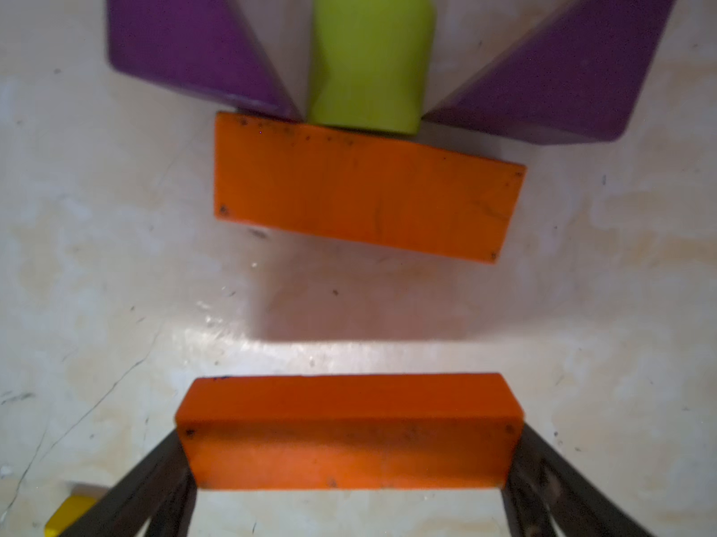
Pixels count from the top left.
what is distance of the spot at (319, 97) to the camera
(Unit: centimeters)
8.4 cm

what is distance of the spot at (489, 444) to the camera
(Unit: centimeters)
7.9 cm

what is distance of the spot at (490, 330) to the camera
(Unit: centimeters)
12.4 cm

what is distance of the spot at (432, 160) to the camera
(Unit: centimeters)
8.9 cm

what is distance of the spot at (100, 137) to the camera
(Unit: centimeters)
9.3 cm

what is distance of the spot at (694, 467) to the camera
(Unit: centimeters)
15.3 cm

